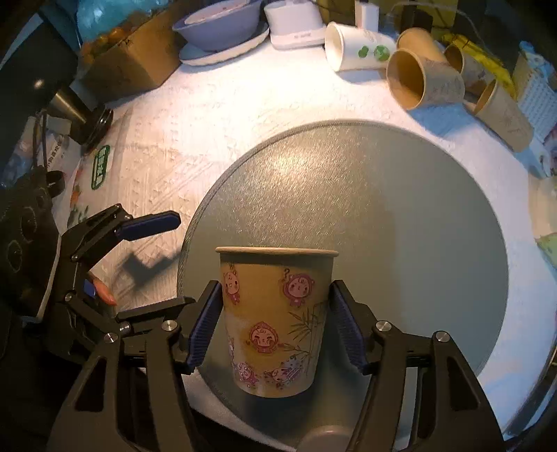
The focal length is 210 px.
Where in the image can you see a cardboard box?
[129, 59]

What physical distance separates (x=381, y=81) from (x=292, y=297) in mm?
281

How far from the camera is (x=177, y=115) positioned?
249 millimetres

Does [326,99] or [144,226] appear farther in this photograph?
[326,99]

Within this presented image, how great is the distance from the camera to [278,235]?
0.171 metres

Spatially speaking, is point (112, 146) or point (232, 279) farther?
point (112, 146)

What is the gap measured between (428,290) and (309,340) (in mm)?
108

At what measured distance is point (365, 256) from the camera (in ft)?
0.496

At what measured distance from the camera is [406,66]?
163 millimetres

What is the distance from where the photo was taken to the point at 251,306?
0.091 meters

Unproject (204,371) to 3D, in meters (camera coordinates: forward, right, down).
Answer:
(0.149, -0.062, 0.126)

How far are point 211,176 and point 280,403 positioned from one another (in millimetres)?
217

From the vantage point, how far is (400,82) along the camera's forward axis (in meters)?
0.185

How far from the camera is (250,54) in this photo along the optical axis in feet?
0.887

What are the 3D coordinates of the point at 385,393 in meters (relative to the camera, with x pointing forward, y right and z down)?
(0.041, 0.031, 0.047)

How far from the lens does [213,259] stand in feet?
0.581

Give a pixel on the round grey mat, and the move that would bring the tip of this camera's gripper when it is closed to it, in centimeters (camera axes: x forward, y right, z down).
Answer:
[383,209], offset (2.9, 8.7, -5.1)

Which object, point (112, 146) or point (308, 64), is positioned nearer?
point (308, 64)
